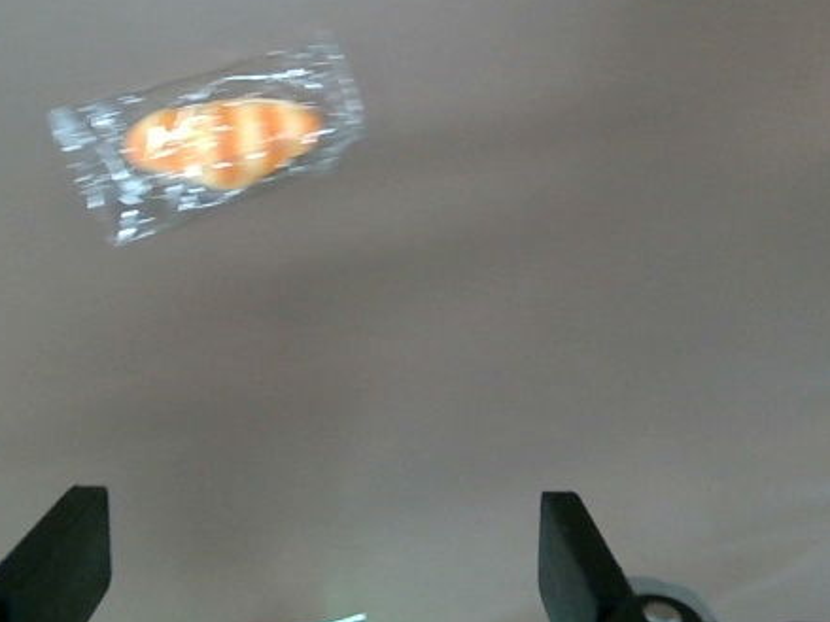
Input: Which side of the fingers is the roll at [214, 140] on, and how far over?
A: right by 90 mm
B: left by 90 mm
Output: B
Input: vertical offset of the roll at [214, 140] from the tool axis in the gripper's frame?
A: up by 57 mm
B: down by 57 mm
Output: A
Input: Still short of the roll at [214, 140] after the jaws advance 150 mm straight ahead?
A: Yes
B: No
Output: A
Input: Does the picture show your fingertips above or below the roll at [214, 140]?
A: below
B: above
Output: A
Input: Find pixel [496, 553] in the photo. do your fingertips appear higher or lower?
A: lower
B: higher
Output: B
